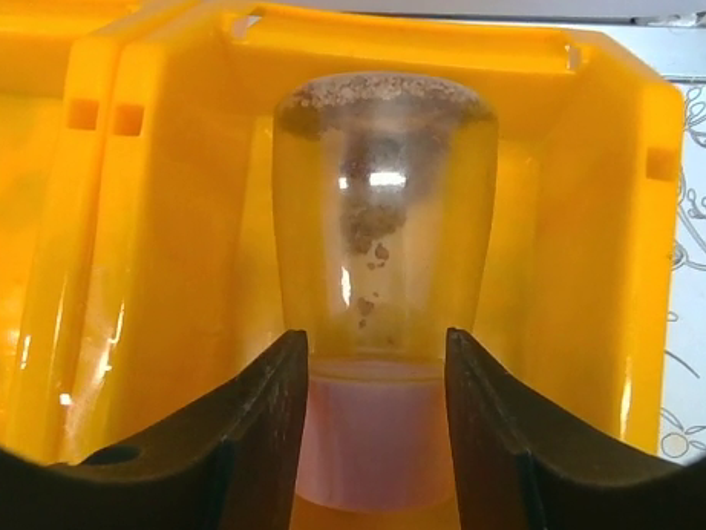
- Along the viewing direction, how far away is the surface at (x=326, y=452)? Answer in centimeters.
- 13.3 centimeters
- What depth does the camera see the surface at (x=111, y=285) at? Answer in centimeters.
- 12.8 centimeters
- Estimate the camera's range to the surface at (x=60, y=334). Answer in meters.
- 0.124 meters
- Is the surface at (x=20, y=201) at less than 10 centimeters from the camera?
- no
